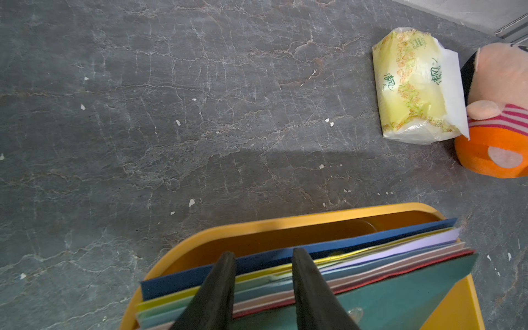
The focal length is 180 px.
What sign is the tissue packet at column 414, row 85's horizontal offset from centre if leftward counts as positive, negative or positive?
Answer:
negative
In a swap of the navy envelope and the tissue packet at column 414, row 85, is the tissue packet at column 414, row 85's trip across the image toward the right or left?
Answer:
left
